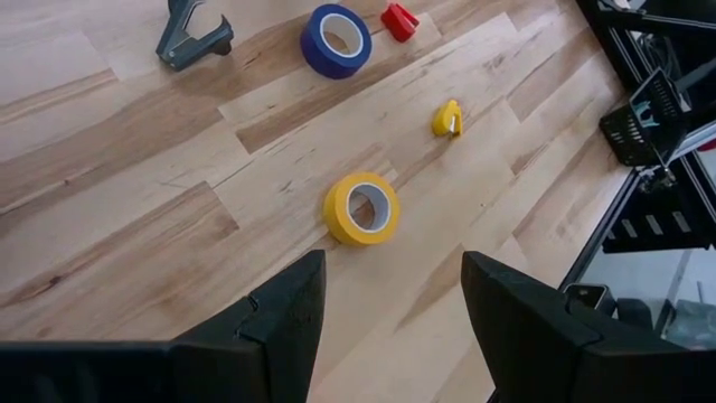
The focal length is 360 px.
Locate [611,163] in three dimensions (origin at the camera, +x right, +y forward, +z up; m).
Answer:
(0.406, 0.582, 0.067)

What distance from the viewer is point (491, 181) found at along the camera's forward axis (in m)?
0.431

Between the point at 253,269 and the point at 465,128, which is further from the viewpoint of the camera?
the point at 465,128

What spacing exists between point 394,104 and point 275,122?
134 mm

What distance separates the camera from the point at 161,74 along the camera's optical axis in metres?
0.275

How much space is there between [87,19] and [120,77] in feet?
0.152

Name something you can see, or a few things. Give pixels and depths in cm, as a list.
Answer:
- blue tape roll (335, 40): 35.6 cm
- yellow tape roll (363, 209): 33.2 cm
- grey staple remover (191, 52): 27.4 cm

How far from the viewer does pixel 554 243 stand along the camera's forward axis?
0.465 metres

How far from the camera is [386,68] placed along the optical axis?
38.8 cm

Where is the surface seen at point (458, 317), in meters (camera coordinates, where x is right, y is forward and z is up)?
(0.099, 0.367, -0.114)

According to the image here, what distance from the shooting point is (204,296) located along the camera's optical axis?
262 mm

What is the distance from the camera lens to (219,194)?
0.920ft

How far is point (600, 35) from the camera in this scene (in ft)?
2.135

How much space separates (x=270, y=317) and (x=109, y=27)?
0.994ft

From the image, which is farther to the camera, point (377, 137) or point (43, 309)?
point (377, 137)

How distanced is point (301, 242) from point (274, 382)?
0.808 ft

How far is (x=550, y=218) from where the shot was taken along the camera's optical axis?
47.2cm
